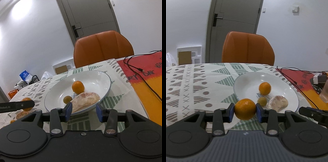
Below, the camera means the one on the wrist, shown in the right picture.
The scene depth at the orange chair at pixel (x=247, y=48) is 28.7 inches.
distance from the small green fruit at pixel (x=262, y=101) to the peeled pomelo segment at pixel (x=277, y=102) is roughly 1.9 inches
The depth of the small green fruit at pixel (x=262, y=101) is 9.5 inches.
Out of the peeled pomelo segment at pixel (x=277, y=102) and the point at (x=226, y=12), closest to the camera is the peeled pomelo segment at pixel (x=277, y=102).
The scene depth at the white plate at pixel (x=246, y=80) is 12.2 inches.
The point at (x=273, y=82) sits 13.3 inches from the camera.
From the viewpoint of this photo, the point at (x=291, y=116) is 3.3 inches away.
